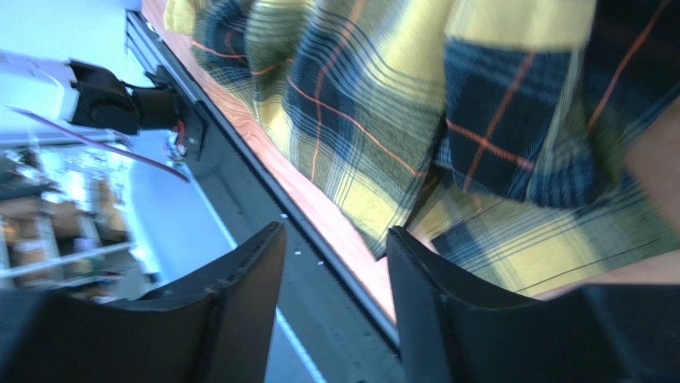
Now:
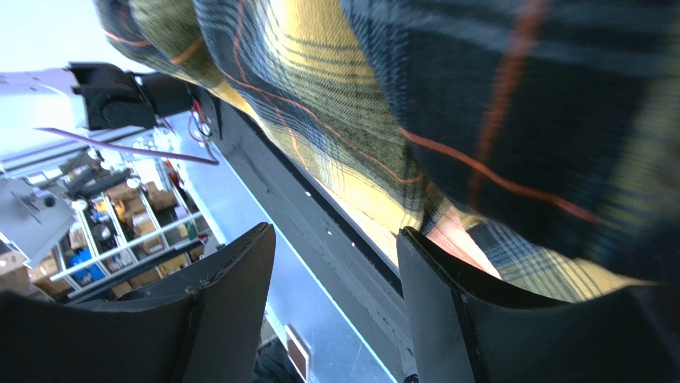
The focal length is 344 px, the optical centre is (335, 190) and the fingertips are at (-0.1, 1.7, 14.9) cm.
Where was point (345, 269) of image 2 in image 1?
[306, 288]
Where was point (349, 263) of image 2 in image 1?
[311, 281]
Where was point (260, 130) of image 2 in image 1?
[247, 154]
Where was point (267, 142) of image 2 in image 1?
[251, 167]
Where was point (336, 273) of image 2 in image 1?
[296, 292]
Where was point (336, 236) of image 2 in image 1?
[304, 256]
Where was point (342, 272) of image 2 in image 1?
[303, 291]
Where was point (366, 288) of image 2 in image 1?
[324, 305]
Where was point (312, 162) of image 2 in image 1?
[323, 173]
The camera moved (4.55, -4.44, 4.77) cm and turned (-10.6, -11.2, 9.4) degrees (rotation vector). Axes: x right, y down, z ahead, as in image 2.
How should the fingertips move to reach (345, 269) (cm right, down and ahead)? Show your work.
Same point in image 1: (306, 288)
Lens distortion: small
With the camera's turn undone = (306, 288) rotated by (10.6, 11.2, -9.4) degrees = (384, 220)
Disparity in y = 220 - 269 = -49 px
Pixels from centre = 220 - 190 = 30 px
Depth = (focal length · move down - pixels from centre · move ahead) / disparity = (344 · (-4.44) - 30 · 4.77) / (-49) = (-1527.36 - 143.1) / (-49) = -1670.46 / (-49) = 34.1 cm
Right of the camera = (x - centre x) · depth / focal length = (345 - 335) · 34.1 / 344 = 1.0 cm
Down from the camera = (y - centre y) · depth / focal length = (269 - 190) · 34.1 / 344 = 7.8 cm
From the fingertips = (right, down, depth) - fingertips = (1.0, 7.8, 34.1) - (-0.1, 1.7, 14.9) = (1.1, 6.1, 19.2) cm
Between the fingers? no
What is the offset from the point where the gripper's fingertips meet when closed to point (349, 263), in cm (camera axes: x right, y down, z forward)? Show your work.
Same point in image 1: (311, 281)
Lens distortion: small
With the camera's turn undone = (311, 281) rotated by (10.6, 11.2, -9.4) degrees = (388, 213)
Disparity in y = 213 - 263 = -50 px
Pixels from centre = 213 - 190 = 23 px
Depth = (focal length · move down - pixels from centre · move ahead) / disparity = (344 · (-4.44) - 23 · 4.77) / (-50) = (-1527.36 - 109.71) / (-50) = -1637.07 / (-50) = 32.7 cm
Right of the camera = (x - centre x) · depth / focal length = (349 - 335) · 32.7 / 344 = 1.3 cm
Down from the camera = (y - centre y) · depth / focal length = (263 - 190) · 32.7 / 344 = 6.9 cm
From the fingertips = (right, down, depth) - fingertips = (1.3, 6.9, 32.7) - (-0.1, 1.7, 14.9) = (1.4, 5.2, 17.8) cm
Between the fingers? no
